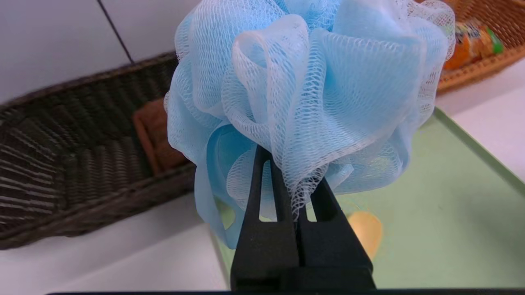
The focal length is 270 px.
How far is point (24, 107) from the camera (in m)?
0.326
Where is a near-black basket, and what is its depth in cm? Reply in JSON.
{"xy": [94, 205], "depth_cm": 24.9}
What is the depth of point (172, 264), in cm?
31.1
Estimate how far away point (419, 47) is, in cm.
10.5
